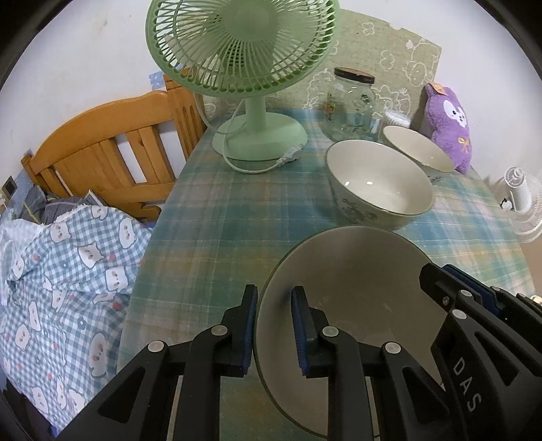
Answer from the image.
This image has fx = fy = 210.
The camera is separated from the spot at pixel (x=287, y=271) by 4.5 inches.
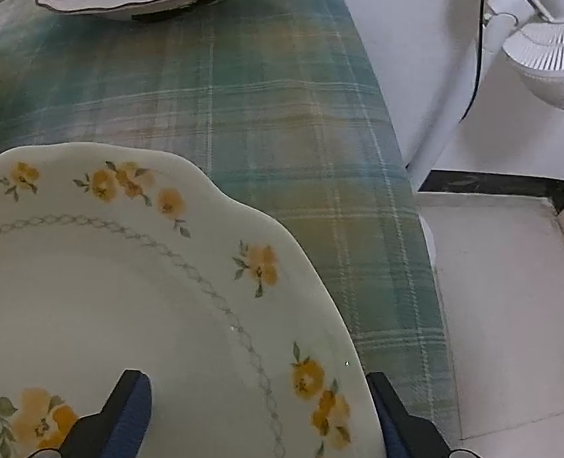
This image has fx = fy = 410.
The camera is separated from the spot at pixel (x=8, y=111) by 7.5 inches.
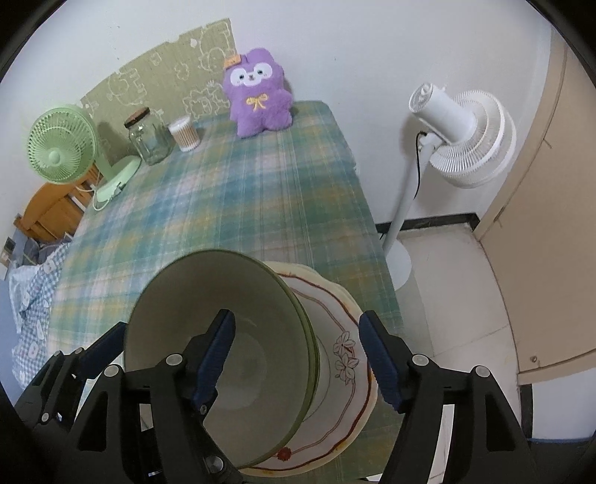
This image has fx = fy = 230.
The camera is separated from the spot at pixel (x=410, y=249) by 40.9 inches.
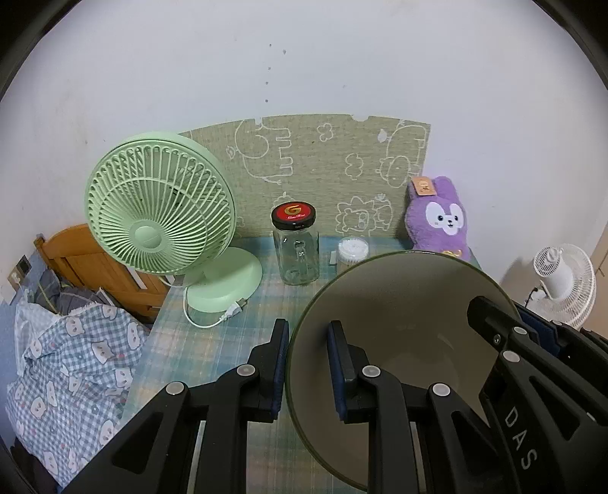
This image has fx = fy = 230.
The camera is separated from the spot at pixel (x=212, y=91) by 12.1 inches.
